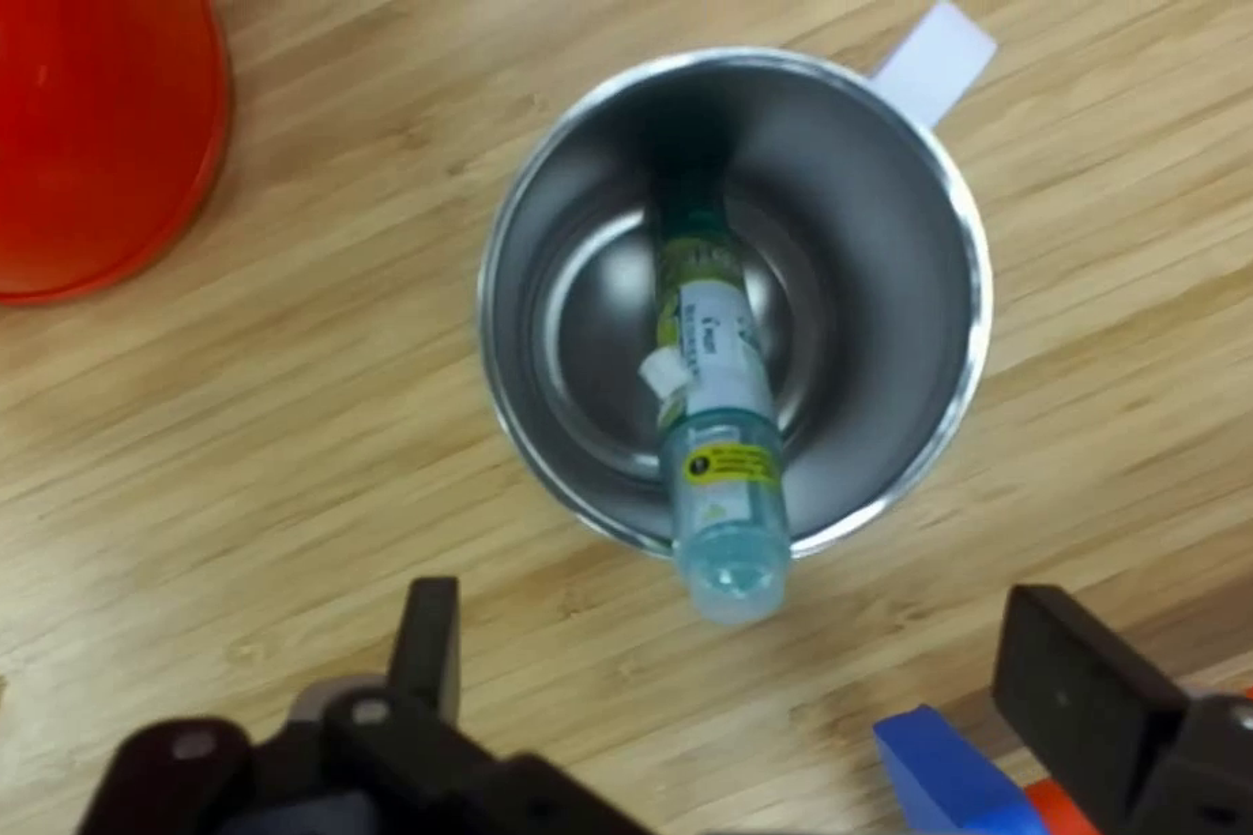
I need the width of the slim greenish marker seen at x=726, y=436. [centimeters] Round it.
about 2 centimeters

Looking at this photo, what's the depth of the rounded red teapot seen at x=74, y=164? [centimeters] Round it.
about 21 centimeters

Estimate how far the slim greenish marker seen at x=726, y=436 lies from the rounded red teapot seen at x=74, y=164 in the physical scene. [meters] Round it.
about 0.15 meters

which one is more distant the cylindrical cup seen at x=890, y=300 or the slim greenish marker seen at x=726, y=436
the cylindrical cup

